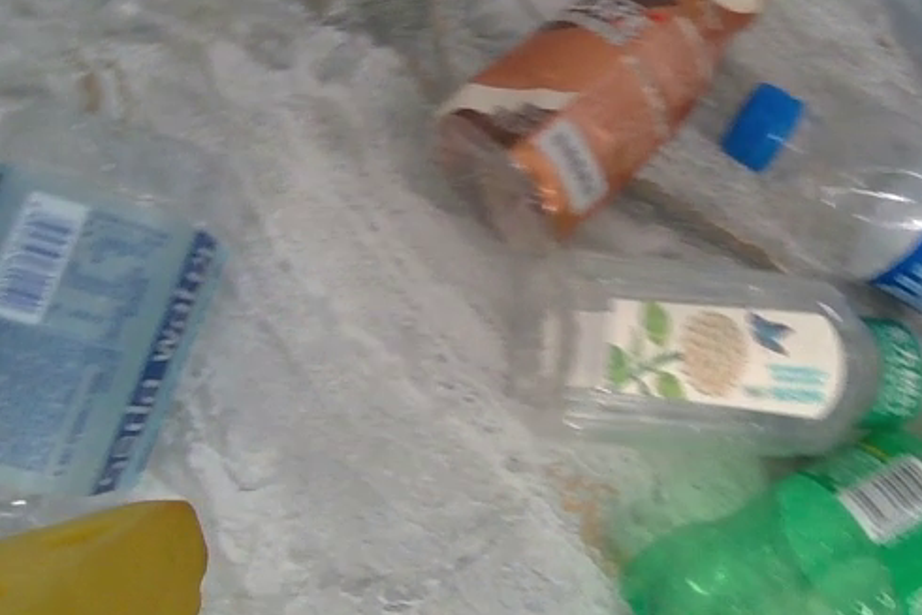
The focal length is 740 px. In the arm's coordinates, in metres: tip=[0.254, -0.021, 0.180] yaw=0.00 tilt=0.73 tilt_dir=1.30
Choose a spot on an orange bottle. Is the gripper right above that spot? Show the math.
Orange bottle: at (606, 91)
Where the gripper would land: (455, 483)
Error right in the image ≈ 0.037 m
Error up in the image ≈ 0.118 m
Image right, in the arm's axes = (cos(yaw), sin(yaw)) = (cos(0.00), sin(0.00)) = (1.000, 0.000)
Image up, in the arm's axes = (-sin(yaw), cos(yaw)) = (0.000, 1.000)
Move = error right · image right + error up · image up = 0.037 · (1.000, 0.000) + 0.118 · (0.000, 1.000) = (0.037, 0.118) m
New position = tip + move = (0.254, -0.021) + (0.037, 0.118) = (0.291, 0.097) m
Distance to move = √(0.037² + 0.118²) = 0.124 m
Lined up (within 0.02 m)? 0.124 ≥ 0.02, so no
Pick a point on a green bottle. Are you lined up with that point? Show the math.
Green bottle: at (794, 563)
Where the gripper would land: (455, 483)
Error right in the image ≈ 0.094 m
Error up in the image ≈ -0.022 m
Image right, in the arm's axes = (cos(yaw), sin(yaw)) = (cos(0.00), sin(0.00)) = (1.000, 0.000)
Image up, in the arm's axes = (-sin(yaw), cos(yaw)) = (0.000, 1.000)
Move = error right · image right + error up · image up = 0.094 · (1.000, 0.000) + (-0.022) · (0.000, 1.000) = (0.094, -0.022) m
New position = tip + move = (0.254, -0.021) + (0.094, -0.022) = (0.348, -0.043) m
Distance to move = √(0.094² + (-0.022)²) = 0.097 m
Lined up (within 0.02 m)? 0.097 ≥ 0.02, so no
